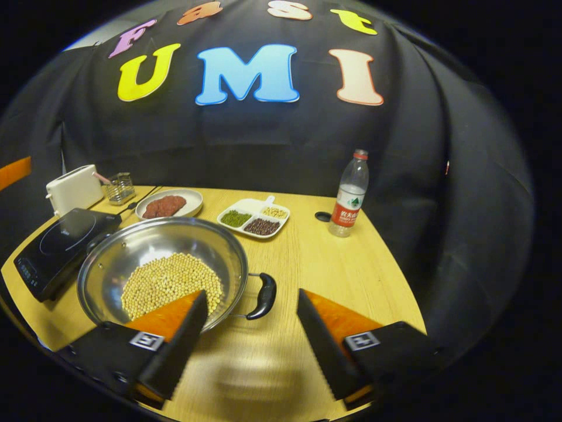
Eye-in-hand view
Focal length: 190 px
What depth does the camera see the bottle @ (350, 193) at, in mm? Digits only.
395
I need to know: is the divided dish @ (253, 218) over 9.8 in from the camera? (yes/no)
yes
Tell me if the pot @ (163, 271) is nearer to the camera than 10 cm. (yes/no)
no
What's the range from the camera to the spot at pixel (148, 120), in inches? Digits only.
20.7
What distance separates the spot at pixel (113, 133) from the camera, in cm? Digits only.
53.3
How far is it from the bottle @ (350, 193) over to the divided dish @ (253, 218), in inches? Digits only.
9.7
